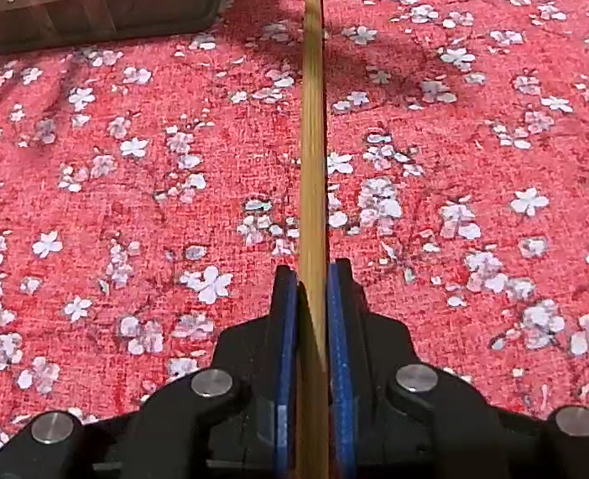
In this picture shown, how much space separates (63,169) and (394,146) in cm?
11.0

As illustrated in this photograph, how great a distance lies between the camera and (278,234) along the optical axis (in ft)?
0.46

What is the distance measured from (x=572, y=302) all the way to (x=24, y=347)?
0.15m

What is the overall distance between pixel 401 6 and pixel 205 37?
80 millimetres

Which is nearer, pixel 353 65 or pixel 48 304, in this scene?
pixel 48 304

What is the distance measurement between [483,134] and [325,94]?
54 mm

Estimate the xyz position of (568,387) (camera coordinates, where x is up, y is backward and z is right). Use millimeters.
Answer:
(-38, -108, 64)

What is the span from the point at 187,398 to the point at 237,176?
87mm

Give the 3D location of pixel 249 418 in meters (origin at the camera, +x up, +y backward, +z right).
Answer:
(-0.028, -0.076, -0.007)

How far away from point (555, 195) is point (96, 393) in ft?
0.45

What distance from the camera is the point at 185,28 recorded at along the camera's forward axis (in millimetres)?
194

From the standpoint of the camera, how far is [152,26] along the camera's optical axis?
195 millimetres

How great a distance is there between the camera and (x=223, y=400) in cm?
7.7

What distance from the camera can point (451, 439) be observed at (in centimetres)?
6.8

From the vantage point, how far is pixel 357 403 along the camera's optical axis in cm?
7.9

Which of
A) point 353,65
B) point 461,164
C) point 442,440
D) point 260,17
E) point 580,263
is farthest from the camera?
point 260,17

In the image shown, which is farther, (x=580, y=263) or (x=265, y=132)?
(x=265, y=132)

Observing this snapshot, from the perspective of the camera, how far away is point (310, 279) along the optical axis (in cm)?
12.7

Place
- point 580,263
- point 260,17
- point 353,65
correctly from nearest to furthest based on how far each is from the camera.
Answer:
point 580,263, point 353,65, point 260,17

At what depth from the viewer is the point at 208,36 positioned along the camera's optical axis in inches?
7.54

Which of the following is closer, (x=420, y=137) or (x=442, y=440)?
(x=442, y=440)

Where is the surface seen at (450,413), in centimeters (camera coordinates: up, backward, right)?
(-2.7, -7.3, 2.3)

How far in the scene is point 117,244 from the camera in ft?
0.48
